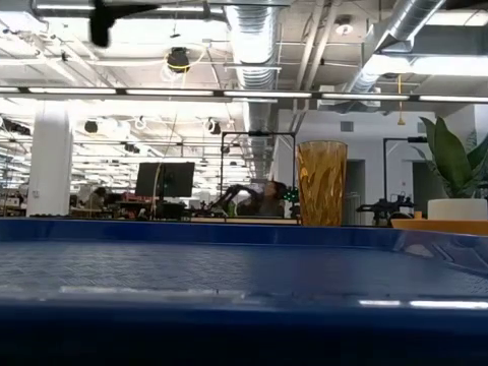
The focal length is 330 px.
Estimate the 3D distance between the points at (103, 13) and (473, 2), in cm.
53.9
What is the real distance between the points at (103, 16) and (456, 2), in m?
0.523
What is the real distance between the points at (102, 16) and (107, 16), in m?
0.007
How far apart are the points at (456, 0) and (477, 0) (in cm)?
2.7
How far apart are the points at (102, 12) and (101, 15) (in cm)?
0.4
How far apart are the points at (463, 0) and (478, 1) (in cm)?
2.0
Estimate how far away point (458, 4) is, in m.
0.500
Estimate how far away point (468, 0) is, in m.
0.492
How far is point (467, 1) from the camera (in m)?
0.492
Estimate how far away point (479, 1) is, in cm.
48.8
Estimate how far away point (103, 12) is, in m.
0.469
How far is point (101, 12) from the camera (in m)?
0.468
